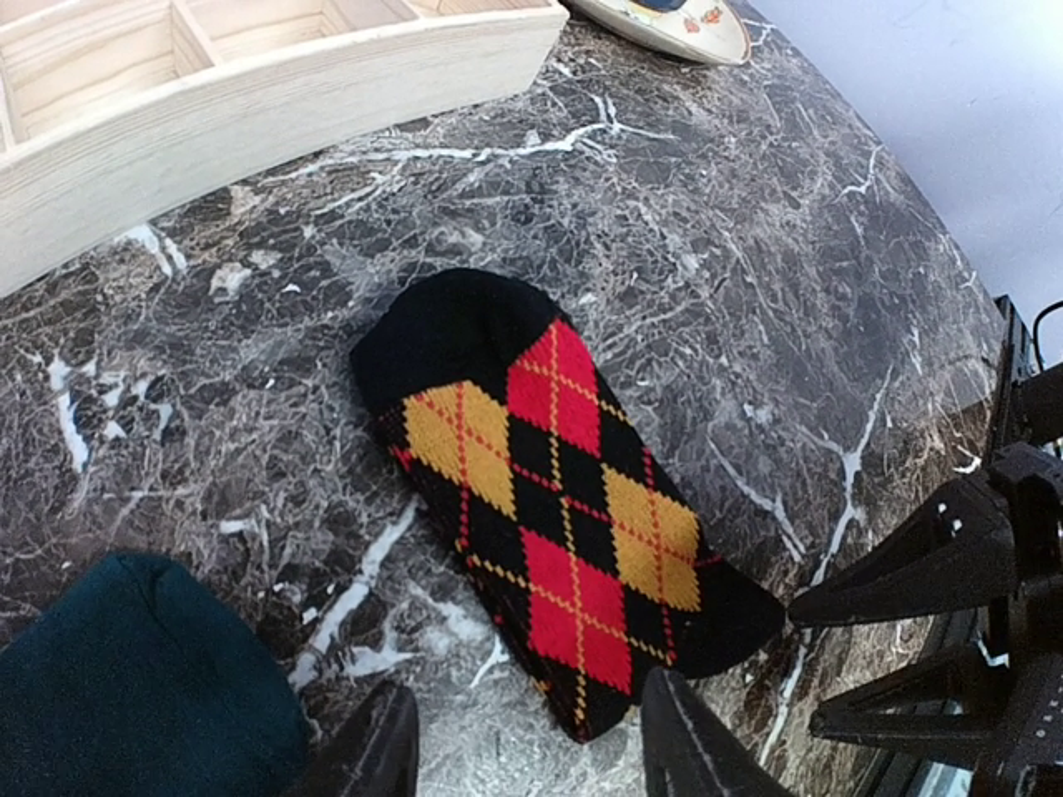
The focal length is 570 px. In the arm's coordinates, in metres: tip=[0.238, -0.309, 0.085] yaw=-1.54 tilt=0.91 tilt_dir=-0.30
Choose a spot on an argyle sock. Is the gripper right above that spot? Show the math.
Argyle sock: pixel (595, 573)
Going straight down, the gripper lands at: (429, 674)
Offset right in the picture ≈ 0.049 m
Offset up in the picture ≈ 0.032 m
Picture right, in the arm's axes = (cos(yaw), sin(yaw)) = (cos(-1.54), sin(-1.54)) = (0.031, -1.000)
Picture up, in the arm's axes = (-sin(yaw), cos(yaw)) = (1.000, 0.031)
Move = offset right × picture right + offset up × picture up = 0.049 × (0.031, -1.000) + 0.032 × (1.000, 0.031) = (0.034, -0.048) m
Goal = tip + move = (0.238, -0.309) + (0.034, -0.048) = (0.272, -0.357) m
Length of the move = √(0.034² + (-0.048)²) = 0.059 m
Lined up (within 0.02 m)? 0.059 ≥ 0.02, so no
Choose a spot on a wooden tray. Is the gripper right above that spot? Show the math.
Wooden tray: pixel (142, 107)
Going straight down, the gripper lands at: (429, 674)
Offset right in the picture ≈ -0.111 m
Offset up in the picture ≈ 0.140 m
Picture right, in the arm's axes = (cos(yaw), sin(yaw)) = (cos(-1.54), sin(-1.54)) = (0.031, -1.000)
Picture up, in the arm's axes = (-sin(yaw), cos(yaw)) = (1.000, 0.031)
Move = offset right × picture right + offset up × picture up = -0.111 × (0.031, -1.000) + 0.140 × (1.000, 0.031) = (0.137, 0.115) m
Goal = tip + move = (0.238, -0.309) + (0.137, 0.115) = (0.375, -0.194) m
Length of the move = √(0.137² + 0.115²) = 0.179 m
Lined up (within 0.02 m)? 0.179 ≥ 0.02, so no
